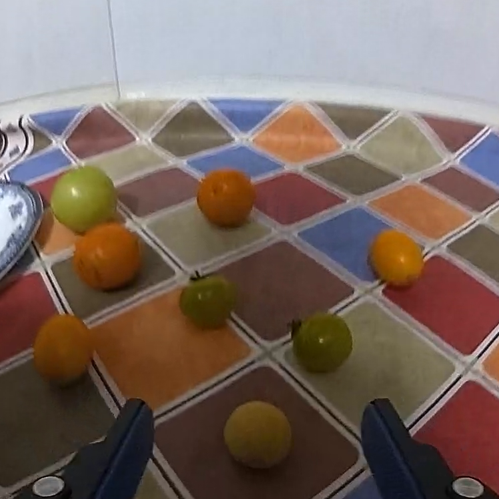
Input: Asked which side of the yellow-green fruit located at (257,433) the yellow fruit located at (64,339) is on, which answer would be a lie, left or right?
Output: right
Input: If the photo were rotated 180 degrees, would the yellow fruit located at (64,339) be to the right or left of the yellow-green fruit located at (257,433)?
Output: right
